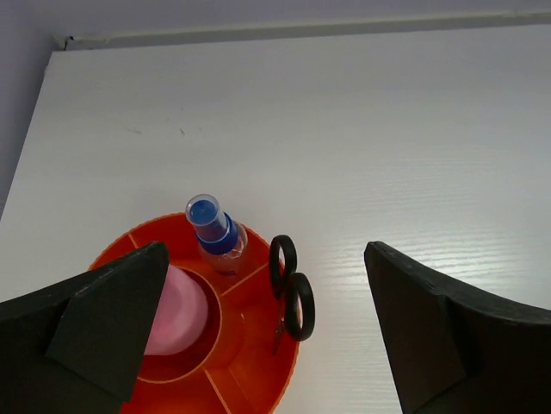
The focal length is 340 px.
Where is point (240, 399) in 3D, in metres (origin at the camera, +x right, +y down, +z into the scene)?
(-0.022, 0.112, 0.200)

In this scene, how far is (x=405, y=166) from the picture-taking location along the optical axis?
34.0cm

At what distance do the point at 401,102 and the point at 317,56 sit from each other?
11.5 centimetres

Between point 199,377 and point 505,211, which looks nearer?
point 199,377

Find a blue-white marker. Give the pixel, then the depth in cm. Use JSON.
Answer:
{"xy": [215, 233], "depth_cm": 17.3}

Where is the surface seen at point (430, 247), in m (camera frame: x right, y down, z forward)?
(0.140, 0.033, 0.308)

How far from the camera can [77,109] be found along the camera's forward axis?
1.268 feet

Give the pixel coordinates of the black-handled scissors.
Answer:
[289,284]

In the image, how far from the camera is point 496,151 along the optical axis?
343 mm

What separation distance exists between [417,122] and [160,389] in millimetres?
340

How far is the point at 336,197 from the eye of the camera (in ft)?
1.08

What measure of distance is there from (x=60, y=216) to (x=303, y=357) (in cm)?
27.1

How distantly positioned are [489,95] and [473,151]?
0.260ft

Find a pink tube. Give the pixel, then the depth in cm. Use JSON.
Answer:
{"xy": [176, 310], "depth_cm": 14.8}

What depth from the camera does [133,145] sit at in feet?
1.19

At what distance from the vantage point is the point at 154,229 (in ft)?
0.76

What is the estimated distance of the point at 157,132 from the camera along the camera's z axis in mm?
369

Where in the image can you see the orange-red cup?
(250, 362)

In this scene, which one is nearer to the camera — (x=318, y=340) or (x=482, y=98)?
(x=318, y=340)

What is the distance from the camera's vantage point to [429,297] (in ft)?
0.29

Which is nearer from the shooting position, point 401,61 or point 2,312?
point 2,312
